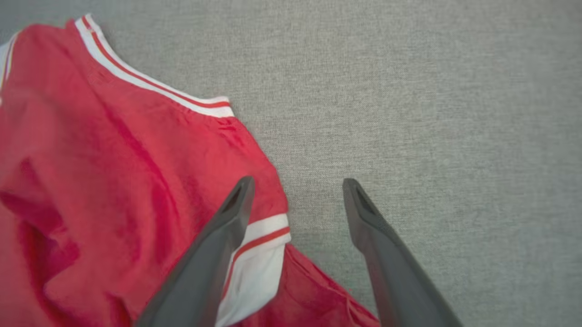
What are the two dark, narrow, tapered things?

gripper fingers

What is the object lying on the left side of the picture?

a red garment with white trim

Estimate depth: the surface at (509, 50). Round it. Reply in plain English.

The surface at (509, 50) is at a depth of 14 centimetres.

depth check: the surface at (48, 65) vs the surface at (487, 230), which is farther
Reply in plain English.

Comparing how far the surface at (48, 65) and the surface at (487, 230) are from the camera, the farther is the surface at (48, 65).

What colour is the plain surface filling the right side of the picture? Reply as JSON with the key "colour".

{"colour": "grey"}

The surface at (421, 186) is how far from the camera? Round it. Reply in plain English.

In camera coordinates, the surface at (421, 186) has a depth of 13 centimetres.

Estimate how far from the lens the striped sleeve hem @ (259, 236) is. Round it. Reply in plain English.

In camera coordinates, the striped sleeve hem @ (259, 236) has a depth of 12 centimetres.

